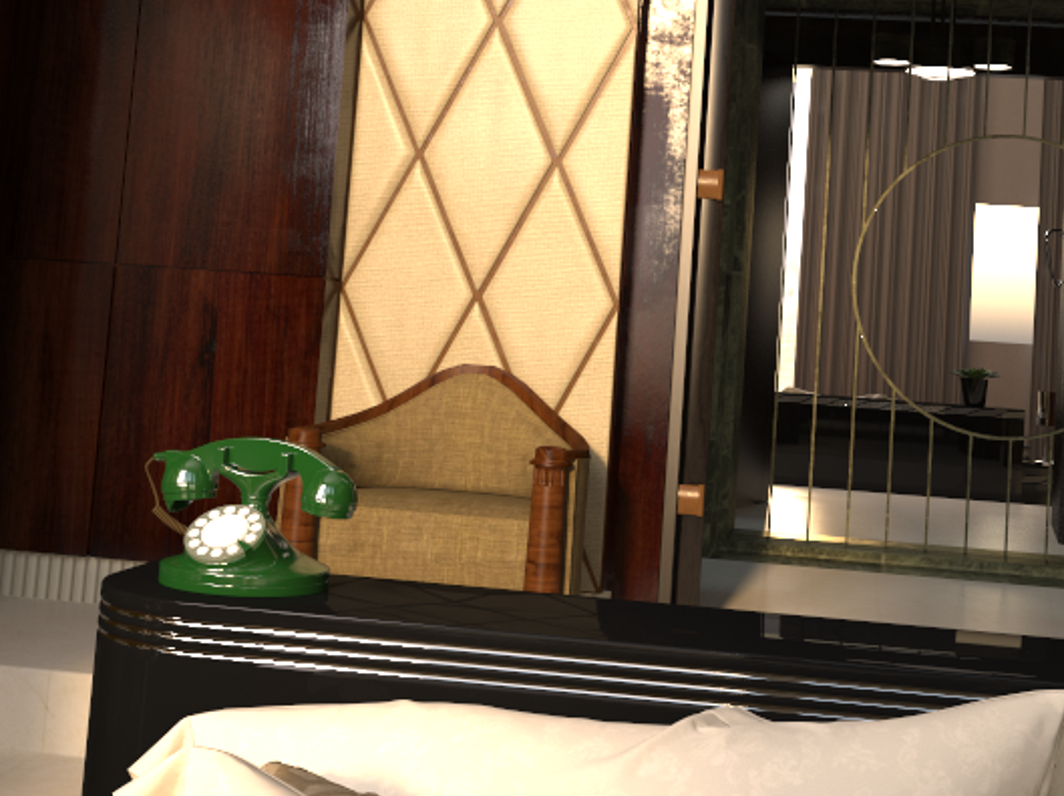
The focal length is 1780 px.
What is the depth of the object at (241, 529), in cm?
162.7
